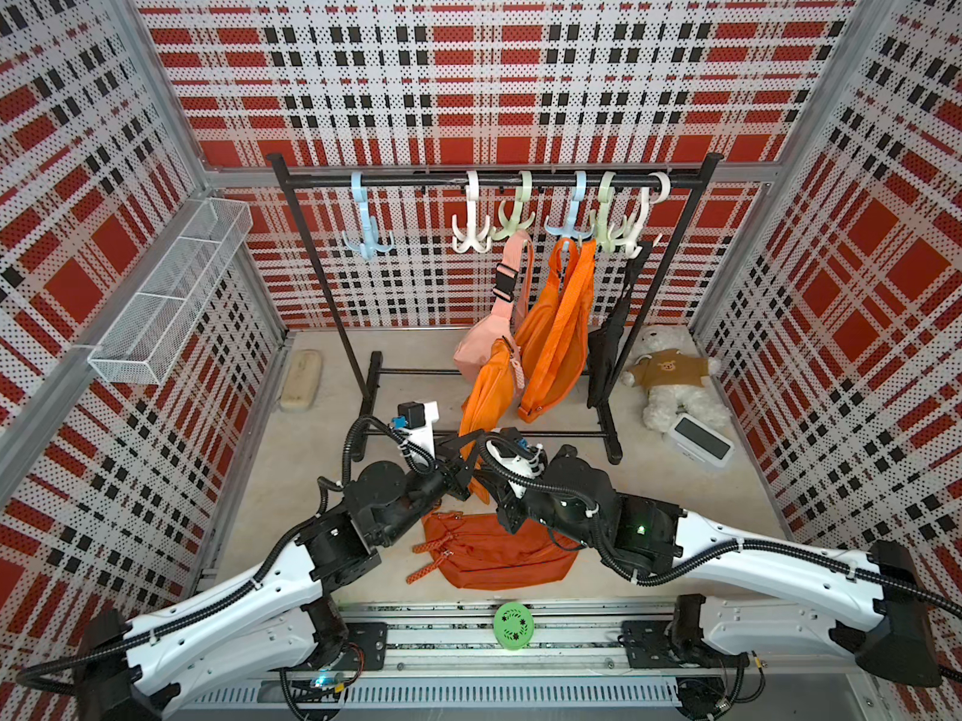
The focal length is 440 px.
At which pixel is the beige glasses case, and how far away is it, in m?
(303, 377), 1.089 m
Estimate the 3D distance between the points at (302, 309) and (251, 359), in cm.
19.3
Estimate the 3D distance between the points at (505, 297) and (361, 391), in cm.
44.4
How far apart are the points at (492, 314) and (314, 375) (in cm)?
53.2
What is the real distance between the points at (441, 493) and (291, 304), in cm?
84.1
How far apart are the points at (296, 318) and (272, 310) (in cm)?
7.6
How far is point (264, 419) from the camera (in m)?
1.08
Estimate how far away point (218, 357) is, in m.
0.99
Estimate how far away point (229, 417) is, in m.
1.03
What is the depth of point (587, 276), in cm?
76.0
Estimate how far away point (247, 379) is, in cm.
111.9
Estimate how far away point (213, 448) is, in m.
0.96
